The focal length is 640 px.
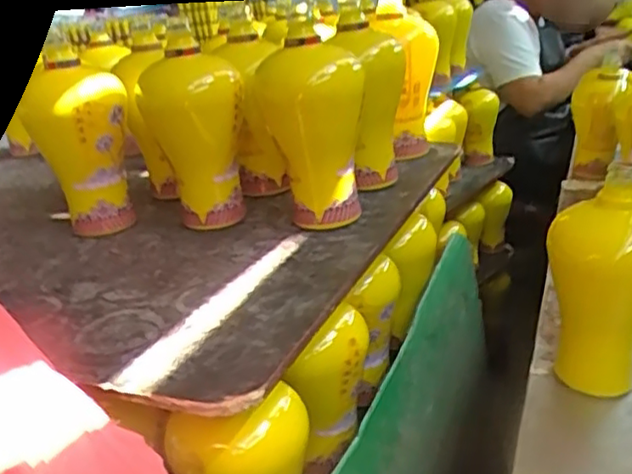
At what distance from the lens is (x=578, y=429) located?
557mm

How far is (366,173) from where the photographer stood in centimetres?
68.1

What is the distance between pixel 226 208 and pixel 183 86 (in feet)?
0.419

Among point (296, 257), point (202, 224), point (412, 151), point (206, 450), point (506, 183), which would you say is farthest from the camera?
point (506, 183)

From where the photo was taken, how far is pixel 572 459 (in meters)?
0.525

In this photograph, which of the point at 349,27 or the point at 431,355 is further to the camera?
the point at 431,355

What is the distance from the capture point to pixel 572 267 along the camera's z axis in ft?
1.782

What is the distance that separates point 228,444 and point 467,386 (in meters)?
0.476

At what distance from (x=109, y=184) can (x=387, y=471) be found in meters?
0.387

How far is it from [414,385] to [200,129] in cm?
34.7

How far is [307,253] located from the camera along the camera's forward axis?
56.8 centimetres

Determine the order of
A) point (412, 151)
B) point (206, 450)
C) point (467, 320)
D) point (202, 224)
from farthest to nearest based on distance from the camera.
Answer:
point (467, 320), point (412, 151), point (202, 224), point (206, 450)

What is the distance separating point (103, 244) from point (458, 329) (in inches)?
18.13

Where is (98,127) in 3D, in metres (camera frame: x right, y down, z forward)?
(-0.205, -0.103, 0.605)

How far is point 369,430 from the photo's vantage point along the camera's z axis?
57.2cm

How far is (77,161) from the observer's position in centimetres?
62.0

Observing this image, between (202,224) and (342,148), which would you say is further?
(202,224)

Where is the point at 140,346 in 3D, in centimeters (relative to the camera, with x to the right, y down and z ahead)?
(-12.5, 7.8, 45.9)

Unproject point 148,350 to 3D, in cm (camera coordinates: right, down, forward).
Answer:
(-11.7, 7.9, 44.7)

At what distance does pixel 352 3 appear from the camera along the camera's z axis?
1.947ft

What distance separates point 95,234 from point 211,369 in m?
0.318

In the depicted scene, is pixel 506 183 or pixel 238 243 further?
pixel 506 183

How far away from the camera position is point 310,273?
527 mm
